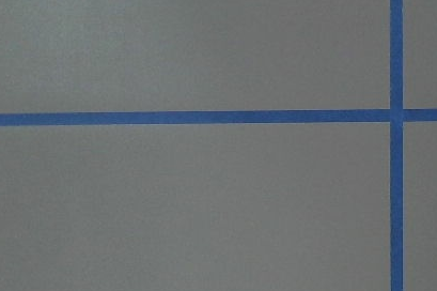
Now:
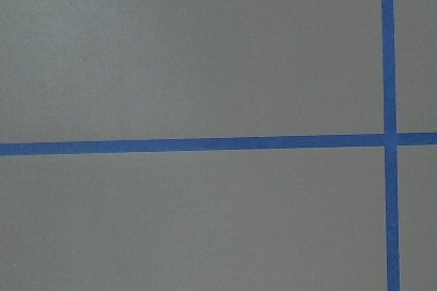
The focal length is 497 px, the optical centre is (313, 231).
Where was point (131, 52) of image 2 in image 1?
[136, 23]
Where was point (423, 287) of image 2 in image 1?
[427, 264]
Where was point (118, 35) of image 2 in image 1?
[122, 5]
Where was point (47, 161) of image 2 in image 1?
[49, 131]
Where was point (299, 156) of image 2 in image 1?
[304, 131]
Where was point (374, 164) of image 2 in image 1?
[379, 140]
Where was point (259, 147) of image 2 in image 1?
[263, 120]
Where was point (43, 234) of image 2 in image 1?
[44, 205]
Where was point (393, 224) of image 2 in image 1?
[398, 200]
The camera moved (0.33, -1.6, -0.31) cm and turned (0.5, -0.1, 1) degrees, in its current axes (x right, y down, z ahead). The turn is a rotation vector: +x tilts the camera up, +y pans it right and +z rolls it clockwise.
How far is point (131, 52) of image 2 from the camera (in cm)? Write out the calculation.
In image 1: (136, 23)
Lens distortion: small
Corrected for the turn = (136, 23) rotated by (-0.5, 0.1, -1) degrees = (134, 31)
Parallax in y = 31 − 52 = -21 px
Pixels from centre = 31 − 231 = -200 px
Depth = (focal length × move down − pixels from centre × move ahead) / parallax = (497 × (-1.6) − (-200) × (-0.31)) / (-21) = (-795.2 − 62) / (-21) = -857.2 / (-21) = 40.8 cm
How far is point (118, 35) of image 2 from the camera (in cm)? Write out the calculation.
In image 1: (122, 5)
Lens distortion: small
Corrected for the turn = (122, 5) rotated by (-0.5, 0.1, -1) degrees = (120, 14)
Parallax in y = 14 − 35 = -21 px
Pixels from centre = 14 − 231 = -217 px
Depth = (focal length × move down − pixels from centre × move ahead) / parallax = (497 × (-1.6) − (-217) × (-0.31)) / (-21) = (-795.2 − 67.27) / (-21) = -862.47 / (-21) = 41.1 cm
